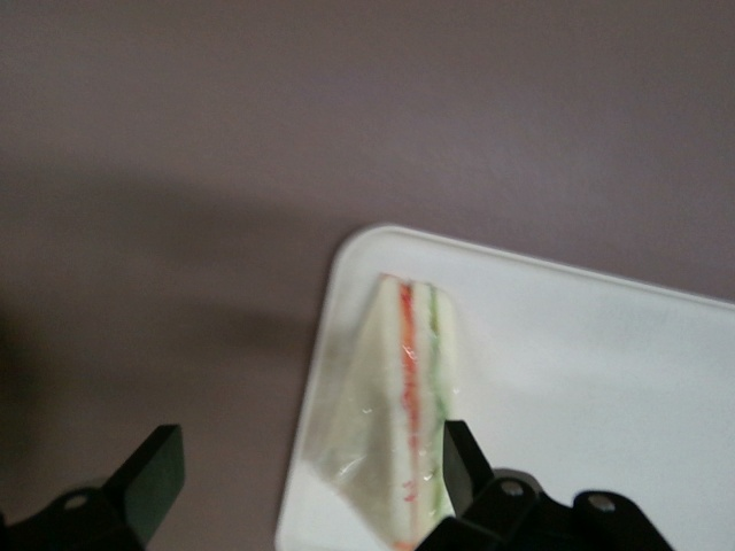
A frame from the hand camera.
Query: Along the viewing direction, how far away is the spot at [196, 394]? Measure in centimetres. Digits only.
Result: 30.2
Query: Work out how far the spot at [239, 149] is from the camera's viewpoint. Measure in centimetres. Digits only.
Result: 27.0
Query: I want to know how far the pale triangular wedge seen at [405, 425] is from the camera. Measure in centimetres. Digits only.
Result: 29.1
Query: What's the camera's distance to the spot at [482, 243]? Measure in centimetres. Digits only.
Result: 28.8
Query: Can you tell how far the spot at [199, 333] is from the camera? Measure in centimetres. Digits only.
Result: 29.3
